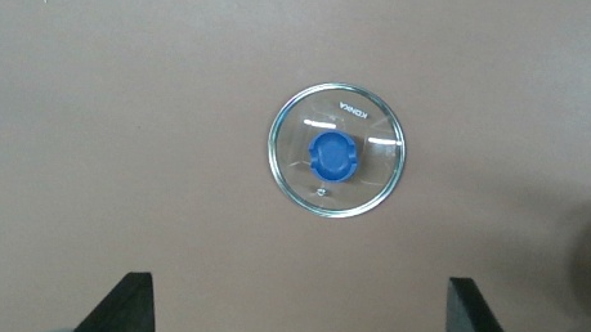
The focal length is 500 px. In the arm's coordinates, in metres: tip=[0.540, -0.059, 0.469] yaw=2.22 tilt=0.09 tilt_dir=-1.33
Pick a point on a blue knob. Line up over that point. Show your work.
Blue knob: at (332, 149)
Going straight down, the gripper lands at: (352, 151)
Offset right in the image ≈ -0.024 m
Offset up in the image ≈ 0.002 m
Image right, in the arm's axes = (cos(yaw), sin(yaw)) = (cos(2.22), sin(2.22)) = (-0.605, 0.797)
Image up, in the arm's axes = (-sin(yaw), cos(yaw)) = (-0.797, -0.605)
Move = offset right × image right + offset up × image up = -0.024 × (-0.605, 0.797) + 0.002 × (-0.797, -0.605) = (0.013, -0.020) m
Goal = tip + move = (0.540, -0.059) + (0.013, -0.020) = (0.553, -0.079) m
Length of the move = √(0.013² + (-0.020)²) = 0.024 m
Lined up before moving (within 0.02 m)? 0.024 ≥ 0.02, so no
